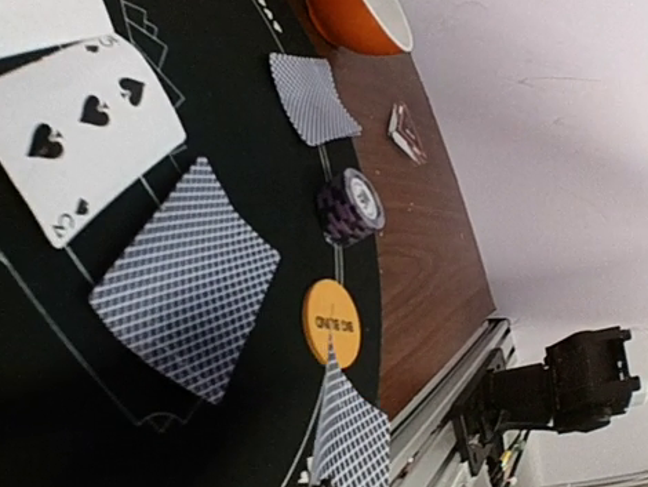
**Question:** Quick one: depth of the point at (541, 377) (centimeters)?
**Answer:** About 38.9 cm.

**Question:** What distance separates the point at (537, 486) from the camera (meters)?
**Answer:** About 0.565 m.

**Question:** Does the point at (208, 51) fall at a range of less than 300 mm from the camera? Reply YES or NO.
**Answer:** YES.

